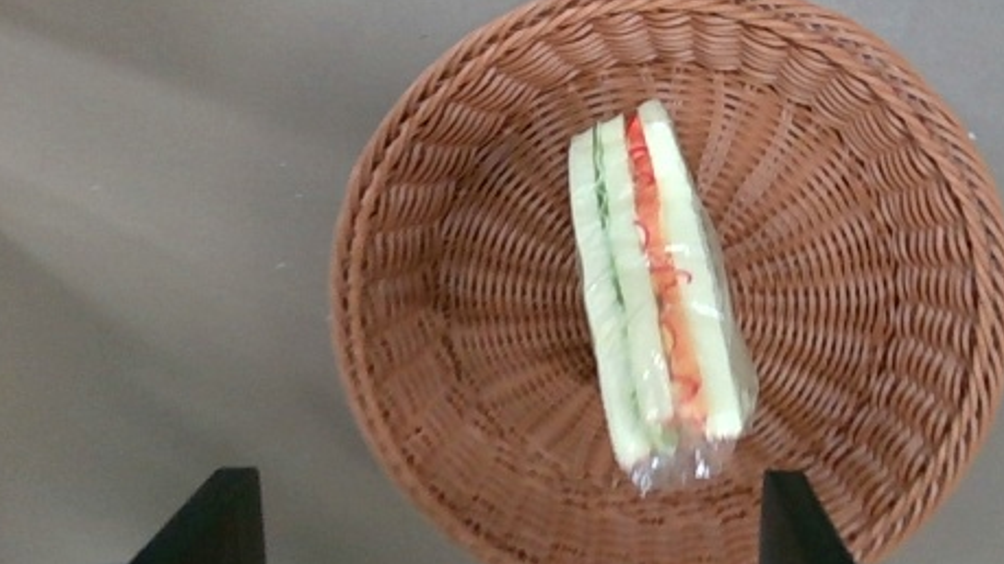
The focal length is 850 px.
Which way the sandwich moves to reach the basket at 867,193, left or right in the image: right.
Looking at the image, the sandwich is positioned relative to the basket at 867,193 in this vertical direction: down.
